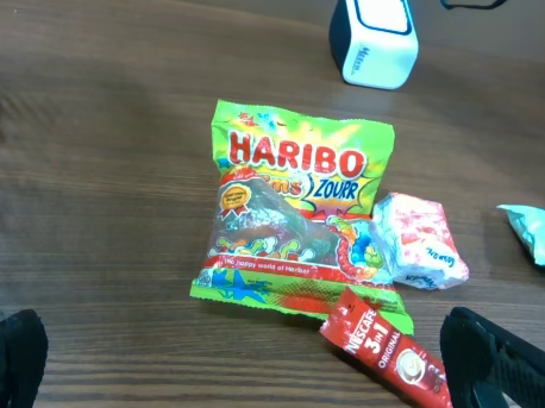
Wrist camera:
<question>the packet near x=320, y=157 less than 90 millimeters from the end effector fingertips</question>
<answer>No</answer>
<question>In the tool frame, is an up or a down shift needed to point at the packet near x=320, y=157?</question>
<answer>Down</answer>
